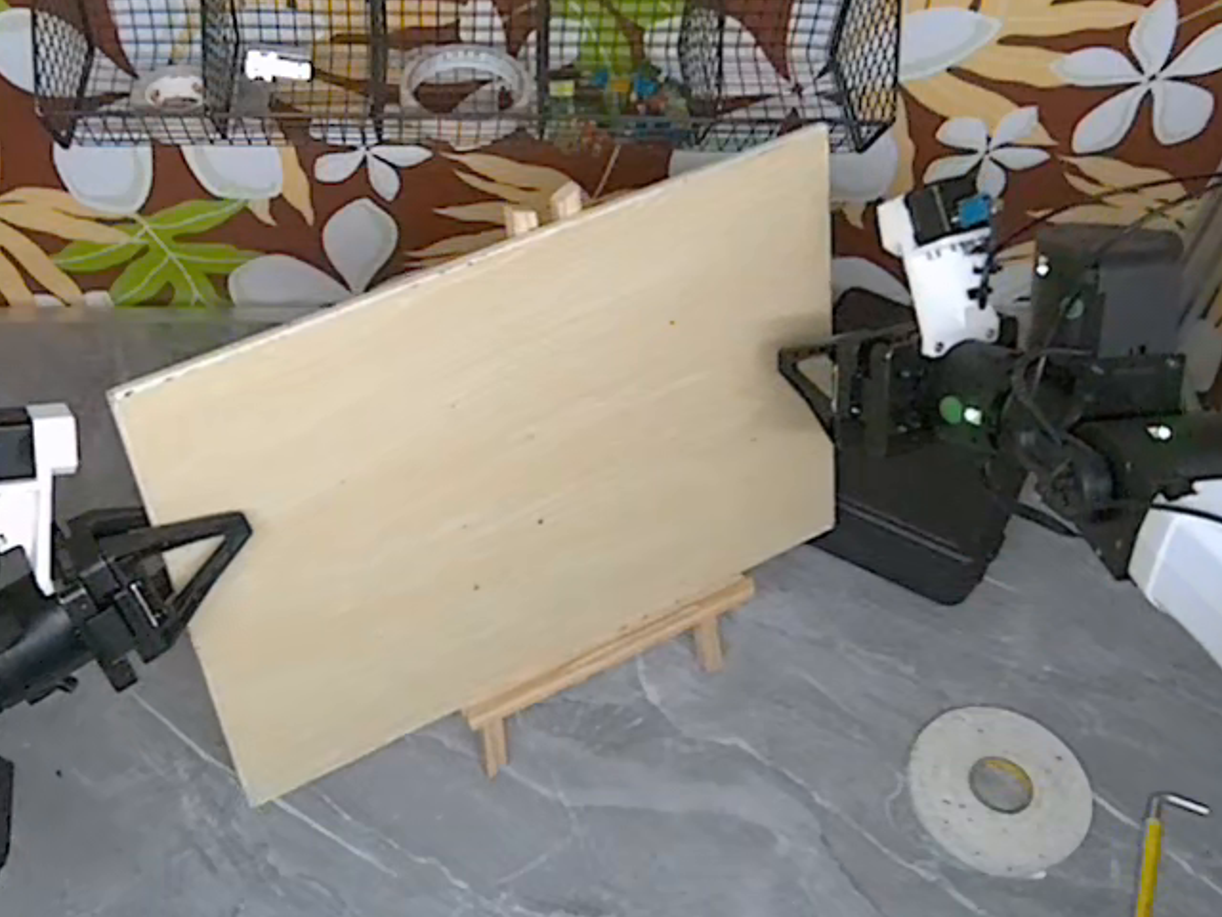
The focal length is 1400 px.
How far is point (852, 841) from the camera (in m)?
0.935
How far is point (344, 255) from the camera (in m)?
1.230
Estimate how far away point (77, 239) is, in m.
1.216
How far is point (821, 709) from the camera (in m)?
0.996
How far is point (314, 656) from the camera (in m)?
0.786
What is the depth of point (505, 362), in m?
0.781
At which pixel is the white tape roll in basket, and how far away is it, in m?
(459, 77), 1.000 m
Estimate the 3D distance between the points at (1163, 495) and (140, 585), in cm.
48.2
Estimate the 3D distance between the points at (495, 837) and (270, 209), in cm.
55.9
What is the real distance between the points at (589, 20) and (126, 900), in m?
0.684
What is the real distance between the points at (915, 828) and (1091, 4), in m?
0.607
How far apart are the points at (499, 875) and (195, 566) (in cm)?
32.4
